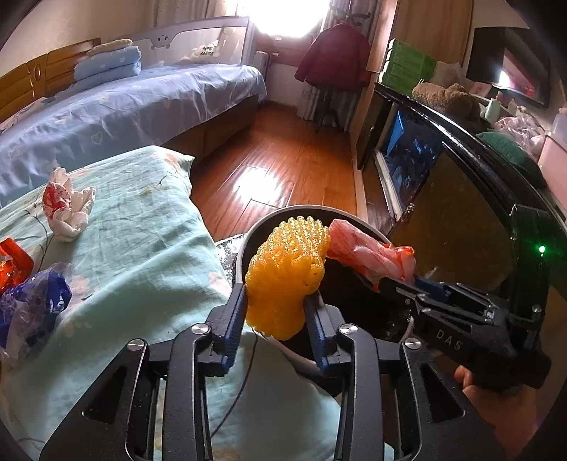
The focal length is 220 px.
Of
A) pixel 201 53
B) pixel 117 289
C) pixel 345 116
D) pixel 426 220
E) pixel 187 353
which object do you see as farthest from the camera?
pixel 345 116

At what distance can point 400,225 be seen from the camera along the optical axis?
1.671 ft

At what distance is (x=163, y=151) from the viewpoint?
0.301 m

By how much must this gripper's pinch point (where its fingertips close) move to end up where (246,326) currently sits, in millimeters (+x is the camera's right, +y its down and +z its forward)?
(-18, 31, 13)

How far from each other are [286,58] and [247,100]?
1.185m

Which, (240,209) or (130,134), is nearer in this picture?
(130,134)

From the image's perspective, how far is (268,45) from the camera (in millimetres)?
1752

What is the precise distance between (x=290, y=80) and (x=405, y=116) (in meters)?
1.827

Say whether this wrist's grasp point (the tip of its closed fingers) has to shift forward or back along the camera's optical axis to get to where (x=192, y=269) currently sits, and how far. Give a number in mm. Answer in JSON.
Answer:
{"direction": "forward", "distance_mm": 33}

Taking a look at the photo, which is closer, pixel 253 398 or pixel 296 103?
pixel 253 398

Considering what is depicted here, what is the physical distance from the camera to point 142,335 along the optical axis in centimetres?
12.4

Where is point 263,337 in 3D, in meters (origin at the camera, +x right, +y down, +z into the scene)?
(-0.007, 0.074, 0.143)

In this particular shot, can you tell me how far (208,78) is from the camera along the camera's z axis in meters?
0.827

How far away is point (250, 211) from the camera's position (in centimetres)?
95.6

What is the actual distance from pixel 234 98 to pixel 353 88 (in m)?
1.139

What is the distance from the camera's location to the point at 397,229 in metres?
0.522

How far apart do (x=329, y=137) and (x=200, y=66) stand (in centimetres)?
126.8

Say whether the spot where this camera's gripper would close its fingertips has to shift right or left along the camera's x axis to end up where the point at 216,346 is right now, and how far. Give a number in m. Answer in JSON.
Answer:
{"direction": "left", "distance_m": 0.021}

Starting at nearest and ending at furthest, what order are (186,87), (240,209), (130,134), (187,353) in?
(187,353) < (130,134) < (186,87) < (240,209)

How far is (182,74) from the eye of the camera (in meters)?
0.698

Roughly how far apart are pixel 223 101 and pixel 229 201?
0.544 m

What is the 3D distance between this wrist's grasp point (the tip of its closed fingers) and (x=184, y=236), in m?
0.103

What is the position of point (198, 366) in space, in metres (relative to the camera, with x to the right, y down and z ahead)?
(-0.025, 0.044, 0.060)

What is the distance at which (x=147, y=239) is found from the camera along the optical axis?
0.584ft

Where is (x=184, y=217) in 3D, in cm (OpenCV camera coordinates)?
(-8.9, -1.6, 20.6)

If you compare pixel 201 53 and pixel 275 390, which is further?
pixel 201 53

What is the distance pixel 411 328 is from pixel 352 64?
79.09 inches
